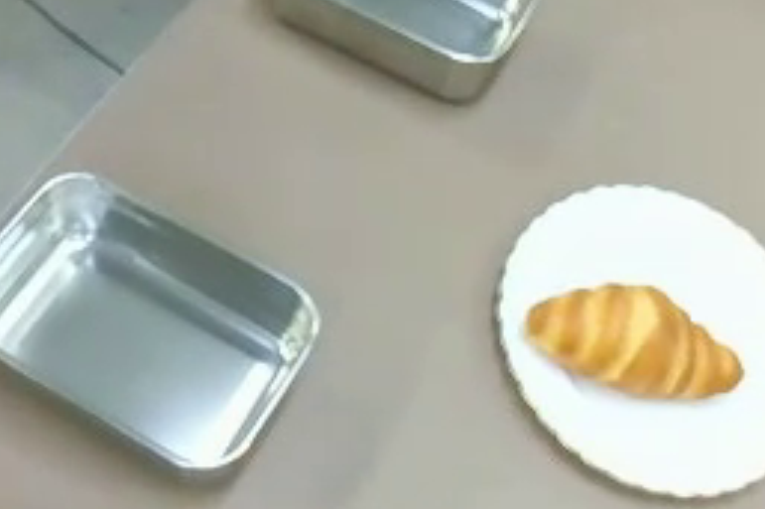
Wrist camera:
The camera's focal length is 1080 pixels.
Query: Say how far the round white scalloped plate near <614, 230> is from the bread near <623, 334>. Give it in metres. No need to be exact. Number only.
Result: 0.10
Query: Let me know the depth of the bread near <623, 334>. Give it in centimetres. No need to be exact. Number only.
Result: 62
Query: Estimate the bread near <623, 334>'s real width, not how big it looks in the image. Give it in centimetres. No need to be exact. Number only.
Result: 7
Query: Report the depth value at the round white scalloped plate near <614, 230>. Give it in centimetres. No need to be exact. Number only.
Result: 70
